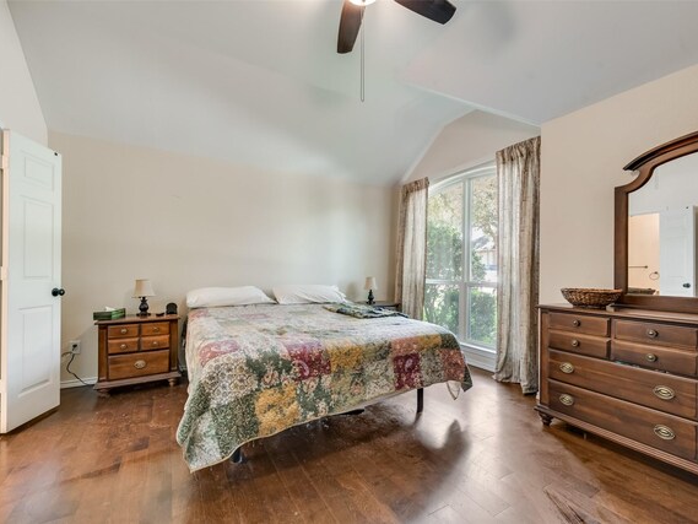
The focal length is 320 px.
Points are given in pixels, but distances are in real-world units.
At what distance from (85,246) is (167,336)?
1240 mm

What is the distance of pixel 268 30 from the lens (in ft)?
8.19

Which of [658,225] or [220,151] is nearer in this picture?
[658,225]

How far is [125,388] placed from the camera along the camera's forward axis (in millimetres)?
2992

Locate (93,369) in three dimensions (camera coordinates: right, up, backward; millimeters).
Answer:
(-2567, -1083, -3159)

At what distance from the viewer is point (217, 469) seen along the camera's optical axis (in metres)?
1.81

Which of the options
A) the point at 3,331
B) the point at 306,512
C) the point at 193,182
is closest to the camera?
the point at 306,512

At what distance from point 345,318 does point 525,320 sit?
174 cm

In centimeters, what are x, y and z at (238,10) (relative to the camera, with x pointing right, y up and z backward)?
(-81, 184, -230)

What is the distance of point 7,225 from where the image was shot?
2.14m

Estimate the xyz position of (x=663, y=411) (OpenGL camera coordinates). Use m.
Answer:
(1.73, -0.83, -1.77)

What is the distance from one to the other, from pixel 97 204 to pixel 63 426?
6.79ft

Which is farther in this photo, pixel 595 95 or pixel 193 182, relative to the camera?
pixel 193 182

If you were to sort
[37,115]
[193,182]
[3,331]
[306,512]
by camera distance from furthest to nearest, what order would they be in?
1. [193,182]
2. [37,115]
3. [3,331]
4. [306,512]

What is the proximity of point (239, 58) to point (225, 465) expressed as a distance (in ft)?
10.5

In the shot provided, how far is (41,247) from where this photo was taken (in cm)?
241

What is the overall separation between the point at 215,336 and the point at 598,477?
2.37 m

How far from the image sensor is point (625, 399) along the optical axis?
6.30ft

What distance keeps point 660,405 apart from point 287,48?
3574 millimetres

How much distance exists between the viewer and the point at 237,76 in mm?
3017

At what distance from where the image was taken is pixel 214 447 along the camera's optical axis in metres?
1.55

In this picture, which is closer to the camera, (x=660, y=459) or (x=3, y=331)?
(x=660, y=459)

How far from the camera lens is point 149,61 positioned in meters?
2.77
